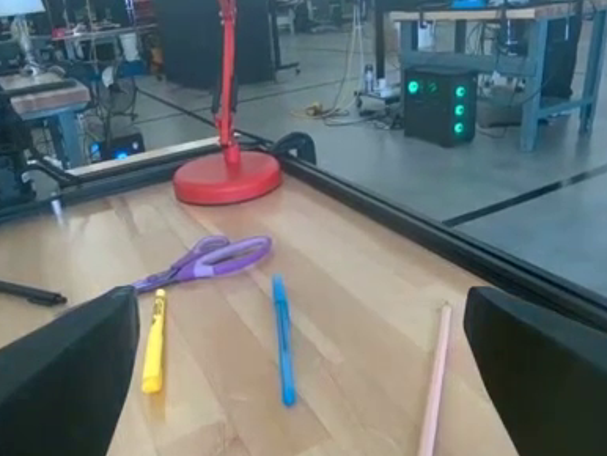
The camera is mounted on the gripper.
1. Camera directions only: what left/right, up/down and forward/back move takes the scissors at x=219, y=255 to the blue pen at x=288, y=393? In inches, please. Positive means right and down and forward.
(2.4, 3.1, -7.1)
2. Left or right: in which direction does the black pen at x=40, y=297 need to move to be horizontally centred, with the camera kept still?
right
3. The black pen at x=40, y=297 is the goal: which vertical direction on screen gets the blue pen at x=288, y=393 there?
up
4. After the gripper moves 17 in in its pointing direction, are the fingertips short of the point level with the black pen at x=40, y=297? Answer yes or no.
No
